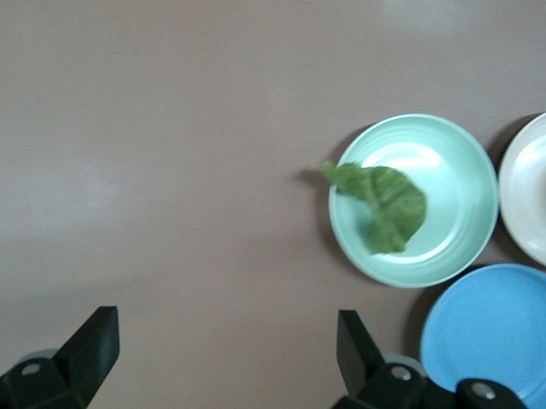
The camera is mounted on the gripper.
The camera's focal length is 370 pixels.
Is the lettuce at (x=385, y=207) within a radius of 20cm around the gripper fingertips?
No.
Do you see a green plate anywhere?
Yes.
